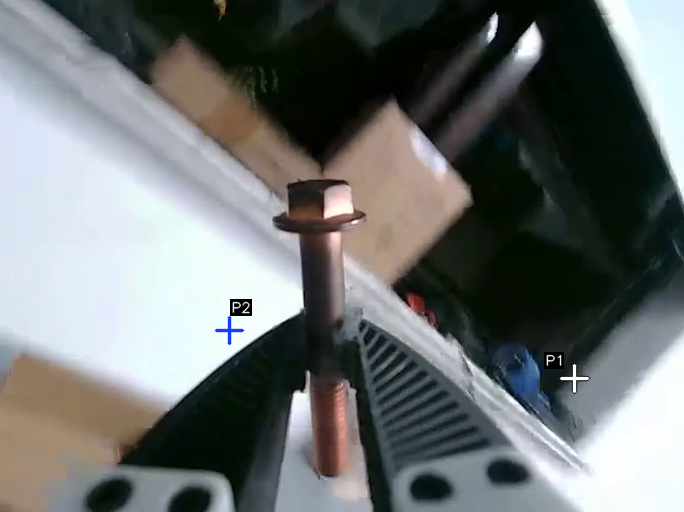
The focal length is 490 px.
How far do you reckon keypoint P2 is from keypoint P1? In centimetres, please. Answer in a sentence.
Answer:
The distance is about 103.3 centimeters.
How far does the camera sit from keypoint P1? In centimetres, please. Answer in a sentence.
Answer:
It's about 127.2 centimeters away.
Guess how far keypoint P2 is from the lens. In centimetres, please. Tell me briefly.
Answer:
Close to 59.2 centimeters.
